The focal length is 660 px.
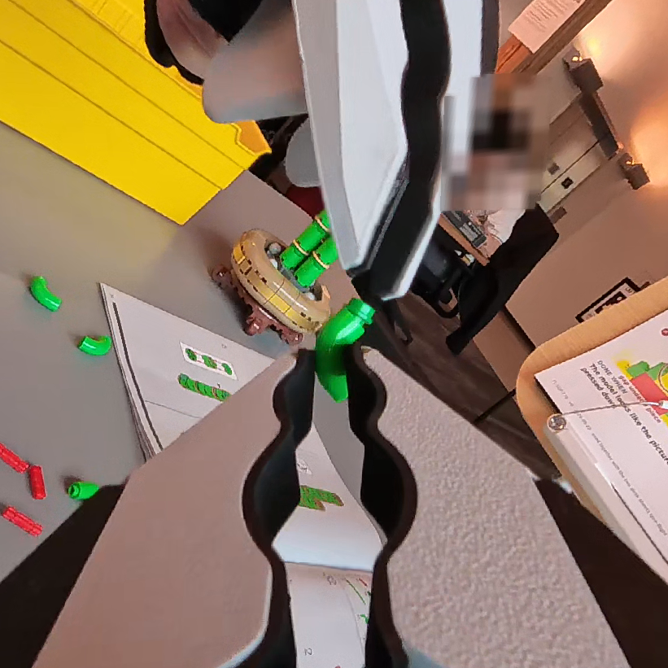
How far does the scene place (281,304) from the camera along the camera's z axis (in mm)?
518

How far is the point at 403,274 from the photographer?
0.16 m

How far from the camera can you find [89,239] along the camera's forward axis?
1.493 ft

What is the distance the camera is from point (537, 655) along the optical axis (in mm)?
67

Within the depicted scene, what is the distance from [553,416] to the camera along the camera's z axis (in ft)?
1.54

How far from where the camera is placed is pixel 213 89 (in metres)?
0.18

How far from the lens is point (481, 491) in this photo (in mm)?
91

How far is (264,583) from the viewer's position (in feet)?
0.25

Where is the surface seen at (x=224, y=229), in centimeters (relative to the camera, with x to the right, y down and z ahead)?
(-10.7, -9.7, 66.7)

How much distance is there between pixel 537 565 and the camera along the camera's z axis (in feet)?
0.26
